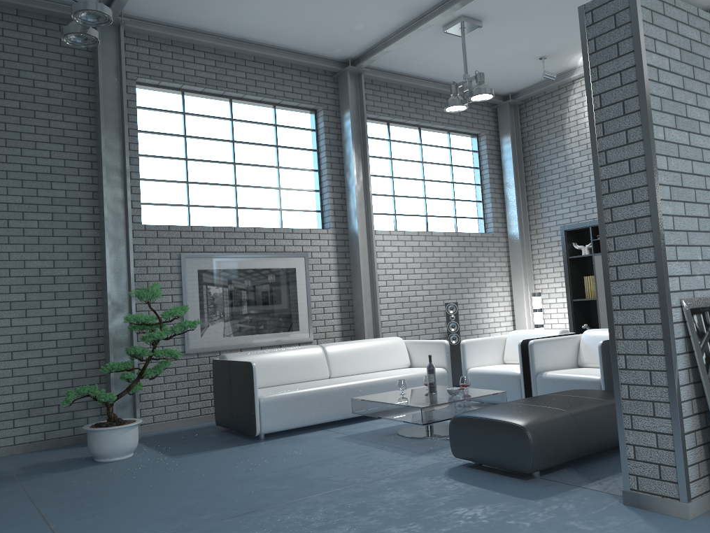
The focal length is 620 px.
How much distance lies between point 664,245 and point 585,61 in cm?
103

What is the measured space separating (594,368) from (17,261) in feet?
16.9

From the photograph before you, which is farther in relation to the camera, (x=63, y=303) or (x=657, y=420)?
(x=63, y=303)

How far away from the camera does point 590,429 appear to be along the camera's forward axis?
3.73 metres

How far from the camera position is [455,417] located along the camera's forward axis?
12.9 ft

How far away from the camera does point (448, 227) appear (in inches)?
343

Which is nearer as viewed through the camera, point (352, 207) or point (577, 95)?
point (352, 207)

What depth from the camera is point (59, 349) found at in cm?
556

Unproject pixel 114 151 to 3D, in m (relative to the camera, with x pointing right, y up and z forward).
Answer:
(-2.24, 1.07, 5.79)

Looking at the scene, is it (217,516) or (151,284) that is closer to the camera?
(217,516)

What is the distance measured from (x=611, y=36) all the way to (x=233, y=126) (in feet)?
15.6

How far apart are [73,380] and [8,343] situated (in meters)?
0.64

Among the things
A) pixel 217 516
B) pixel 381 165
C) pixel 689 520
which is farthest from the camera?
pixel 381 165

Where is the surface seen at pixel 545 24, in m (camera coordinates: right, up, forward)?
(2.08, 2.65, 6.77)

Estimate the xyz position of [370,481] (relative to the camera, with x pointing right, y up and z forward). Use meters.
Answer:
(0.09, -1.29, 3.71)

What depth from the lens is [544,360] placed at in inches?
217

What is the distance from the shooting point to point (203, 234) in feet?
21.1

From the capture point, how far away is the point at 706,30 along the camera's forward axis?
3.32m

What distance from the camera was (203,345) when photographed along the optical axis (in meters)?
6.31

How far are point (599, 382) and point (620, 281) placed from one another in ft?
7.08

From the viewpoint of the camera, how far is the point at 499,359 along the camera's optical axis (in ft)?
21.2

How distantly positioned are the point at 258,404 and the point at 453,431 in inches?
72.9

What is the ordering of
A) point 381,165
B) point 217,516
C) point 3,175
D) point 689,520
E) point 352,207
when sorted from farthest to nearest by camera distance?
point 381,165
point 352,207
point 3,175
point 217,516
point 689,520
